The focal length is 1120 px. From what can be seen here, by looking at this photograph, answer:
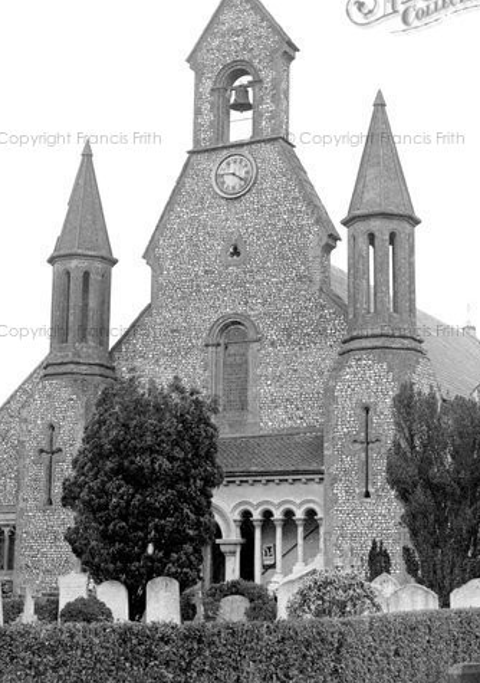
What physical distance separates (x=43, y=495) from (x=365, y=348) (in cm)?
1133

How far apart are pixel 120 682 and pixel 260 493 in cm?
2048

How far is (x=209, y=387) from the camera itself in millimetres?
36141

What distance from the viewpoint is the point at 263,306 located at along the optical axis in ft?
119

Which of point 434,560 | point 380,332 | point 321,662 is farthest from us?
point 380,332

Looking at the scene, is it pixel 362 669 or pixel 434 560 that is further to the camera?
pixel 434 560

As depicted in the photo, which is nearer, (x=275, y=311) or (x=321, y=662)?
(x=321, y=662)

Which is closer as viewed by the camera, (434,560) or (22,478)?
(434,560)

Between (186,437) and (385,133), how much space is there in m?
11.8

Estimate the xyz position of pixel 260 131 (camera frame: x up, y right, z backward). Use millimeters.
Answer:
(7030, 698, -37403)

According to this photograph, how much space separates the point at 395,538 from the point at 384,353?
17.6 feet

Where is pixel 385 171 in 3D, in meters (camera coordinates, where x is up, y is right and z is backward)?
(5.19, 4.47, -34.20)

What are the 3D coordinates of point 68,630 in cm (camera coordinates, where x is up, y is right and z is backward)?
(-346, -206, -1342)

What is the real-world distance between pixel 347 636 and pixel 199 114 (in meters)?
26.6

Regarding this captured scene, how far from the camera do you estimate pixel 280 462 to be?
3363 centimetres

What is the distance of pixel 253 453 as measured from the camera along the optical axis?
112ft

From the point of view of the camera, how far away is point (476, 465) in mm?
26905

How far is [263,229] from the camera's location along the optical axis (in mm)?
36747

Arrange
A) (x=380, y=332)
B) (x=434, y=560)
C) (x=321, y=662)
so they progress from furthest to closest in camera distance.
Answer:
(x=380, y=332) → (x=434, y=560) → (x=321, y=662)

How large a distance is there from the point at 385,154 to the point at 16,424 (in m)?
16.8

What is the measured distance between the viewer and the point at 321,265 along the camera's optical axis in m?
35.7

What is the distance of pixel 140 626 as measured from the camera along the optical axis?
44.4 ft

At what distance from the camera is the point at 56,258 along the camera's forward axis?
123 ft
